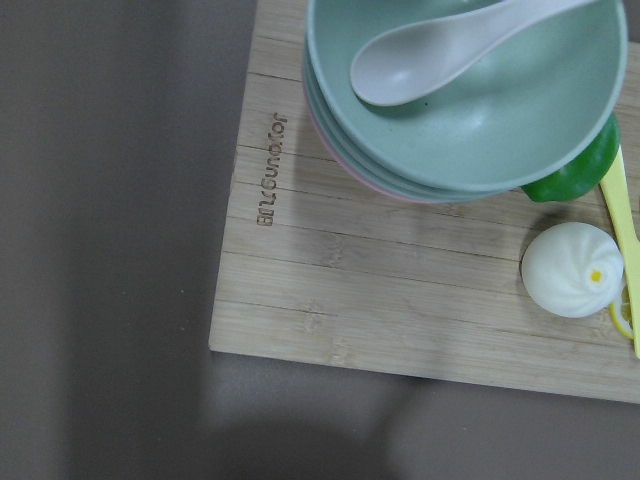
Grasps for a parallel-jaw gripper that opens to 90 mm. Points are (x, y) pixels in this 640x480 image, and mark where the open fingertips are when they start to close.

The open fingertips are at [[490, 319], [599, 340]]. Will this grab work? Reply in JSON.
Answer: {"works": false, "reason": "misses"}

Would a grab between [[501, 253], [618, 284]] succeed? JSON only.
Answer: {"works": true}

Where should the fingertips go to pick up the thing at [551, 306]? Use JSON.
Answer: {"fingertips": [[546, 328], [575, 206]]}

